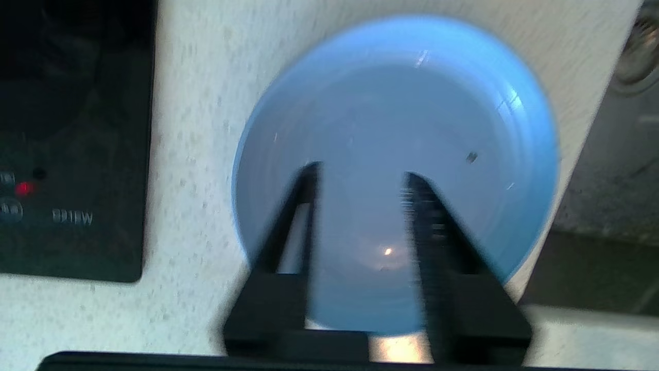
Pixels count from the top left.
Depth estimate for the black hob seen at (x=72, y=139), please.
It's about 18.8cm away.
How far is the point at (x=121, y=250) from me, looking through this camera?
Looks like 20.6cm.
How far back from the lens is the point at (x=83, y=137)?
I'd estimate 18.8cm.
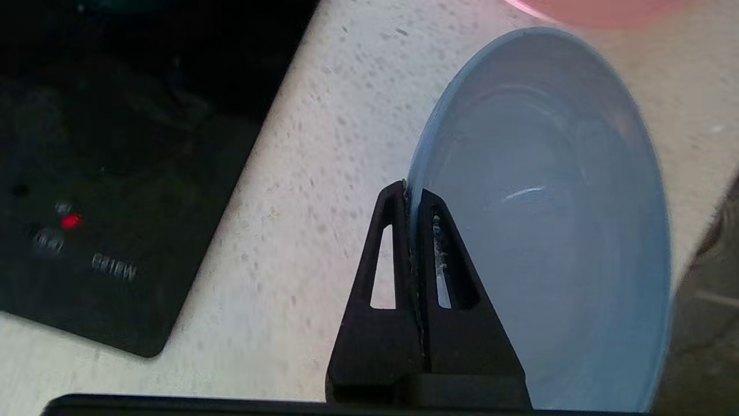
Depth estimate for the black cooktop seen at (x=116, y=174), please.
It's about 19.2cm away.
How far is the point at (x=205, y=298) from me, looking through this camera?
Looks like 20.5cm.
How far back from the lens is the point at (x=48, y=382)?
I'd estimate 19.6cm.
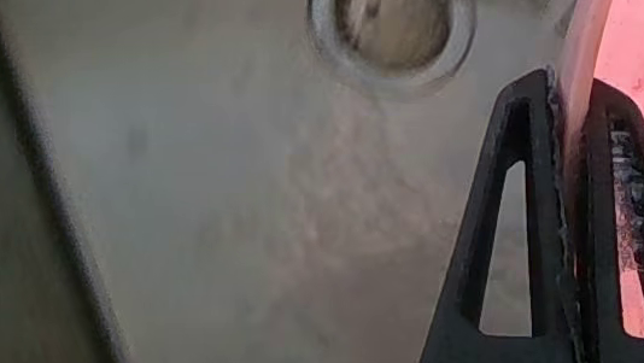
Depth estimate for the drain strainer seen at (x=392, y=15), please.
It's about 53.0cm away.
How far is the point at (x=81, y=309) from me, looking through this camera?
Looks like 46.3cm.
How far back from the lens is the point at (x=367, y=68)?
I'd estimate 52.0cm.
